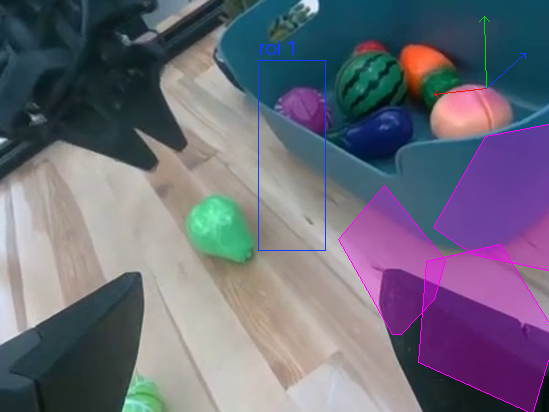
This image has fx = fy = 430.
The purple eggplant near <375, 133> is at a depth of 0.366 meters.
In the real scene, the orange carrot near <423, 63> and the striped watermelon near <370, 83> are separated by 0.052 meters, point to point.
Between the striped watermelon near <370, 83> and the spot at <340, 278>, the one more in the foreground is the spot at <340, 278>.
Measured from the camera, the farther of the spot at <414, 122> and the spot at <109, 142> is the spot at <414, 122>.
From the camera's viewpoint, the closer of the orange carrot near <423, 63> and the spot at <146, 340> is the spot at <146, 340>.
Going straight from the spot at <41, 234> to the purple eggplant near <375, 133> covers 0.390 meters.
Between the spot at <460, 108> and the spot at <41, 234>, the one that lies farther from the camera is the spot at <41, 234>.
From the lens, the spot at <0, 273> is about 0.466 meters away.
